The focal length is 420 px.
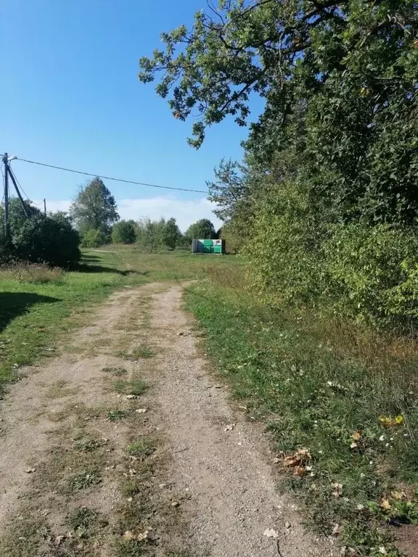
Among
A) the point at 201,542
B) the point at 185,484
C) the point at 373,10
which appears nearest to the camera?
the point at 201,542

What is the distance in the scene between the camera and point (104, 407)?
16.9ft

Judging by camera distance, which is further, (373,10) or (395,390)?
(373,10)

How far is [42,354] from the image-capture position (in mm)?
7449

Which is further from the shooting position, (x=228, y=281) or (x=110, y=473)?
(x=228, y=281)

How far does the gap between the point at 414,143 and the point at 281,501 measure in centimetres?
527

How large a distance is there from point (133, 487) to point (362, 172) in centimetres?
626

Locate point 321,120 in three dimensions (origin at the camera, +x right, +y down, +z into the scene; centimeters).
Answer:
(205, -287, 771)

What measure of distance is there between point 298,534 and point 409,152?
5639 mm

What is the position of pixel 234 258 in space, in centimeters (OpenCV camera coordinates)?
(247, -191, 4059)

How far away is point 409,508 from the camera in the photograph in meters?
3.06

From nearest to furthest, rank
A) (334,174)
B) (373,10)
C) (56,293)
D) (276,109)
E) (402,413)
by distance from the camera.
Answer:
(402,413), (373,10), (334,174), (276,109), (56,293)

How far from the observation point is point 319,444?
4.05m

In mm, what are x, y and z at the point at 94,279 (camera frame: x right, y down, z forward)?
(-5664, 54, 21000)

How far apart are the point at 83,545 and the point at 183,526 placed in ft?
2.22

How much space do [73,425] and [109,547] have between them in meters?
2.03

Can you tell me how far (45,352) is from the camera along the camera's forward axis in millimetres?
7578

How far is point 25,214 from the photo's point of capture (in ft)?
85.2

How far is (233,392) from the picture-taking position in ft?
18.5

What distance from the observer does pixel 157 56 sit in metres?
9.44

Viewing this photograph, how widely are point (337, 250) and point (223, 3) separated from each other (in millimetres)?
5543

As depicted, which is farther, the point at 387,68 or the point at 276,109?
the point at 276,109

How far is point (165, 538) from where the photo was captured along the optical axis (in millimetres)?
2893
